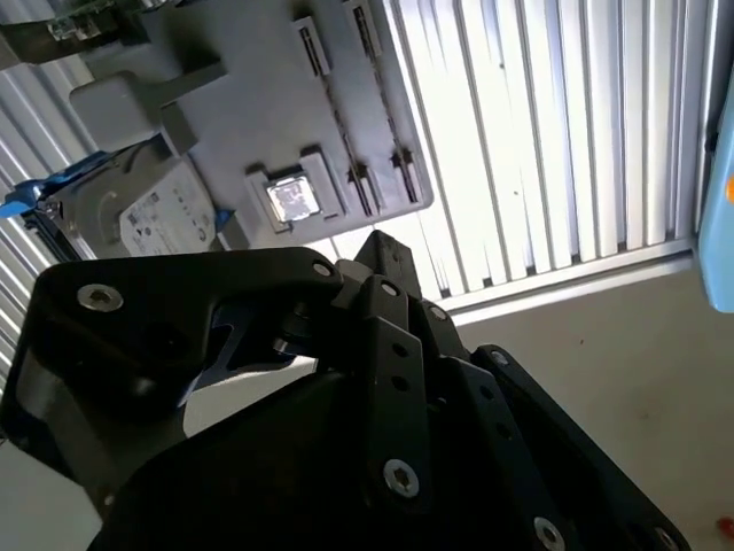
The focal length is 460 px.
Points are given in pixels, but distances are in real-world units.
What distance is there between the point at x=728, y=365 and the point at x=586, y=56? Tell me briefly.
About 14.6 inches.
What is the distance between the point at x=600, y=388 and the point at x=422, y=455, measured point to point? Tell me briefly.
Close to 19.6 inches.
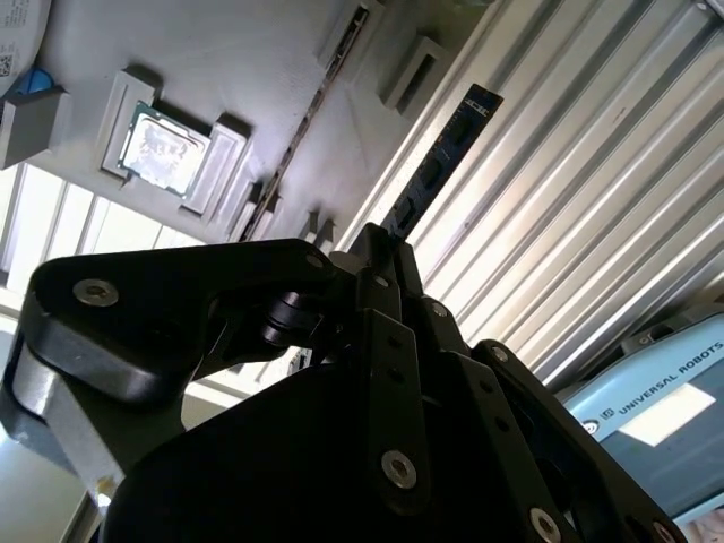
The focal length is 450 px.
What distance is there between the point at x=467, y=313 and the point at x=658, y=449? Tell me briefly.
About 7.8 inches.
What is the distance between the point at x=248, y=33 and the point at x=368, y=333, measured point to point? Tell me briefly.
Close to 7.2 inches.
